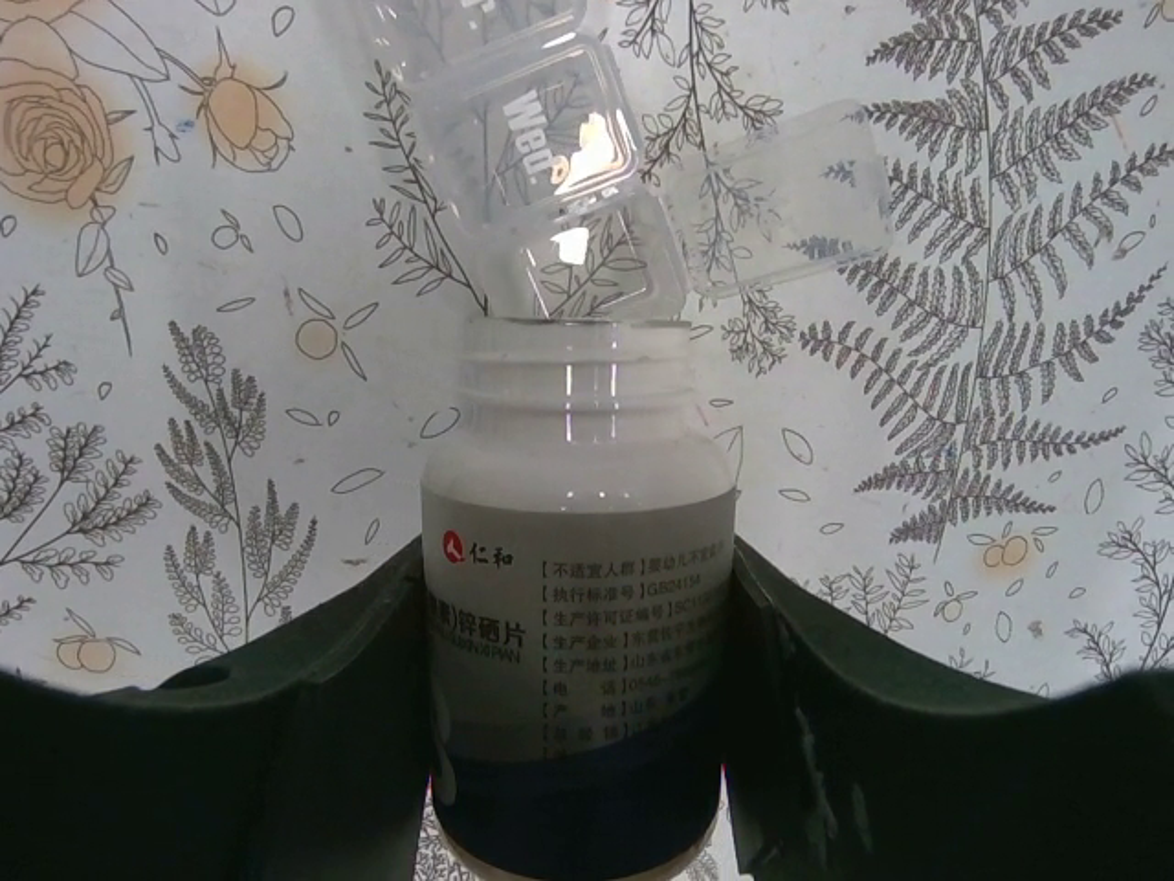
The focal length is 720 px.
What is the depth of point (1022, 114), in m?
0.169
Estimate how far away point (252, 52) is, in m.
0.145
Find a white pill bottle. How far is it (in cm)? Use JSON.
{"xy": [580, 494], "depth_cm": 9.5}
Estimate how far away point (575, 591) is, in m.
0.096
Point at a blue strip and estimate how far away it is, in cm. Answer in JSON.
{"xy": [613, 812], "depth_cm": 10.4}
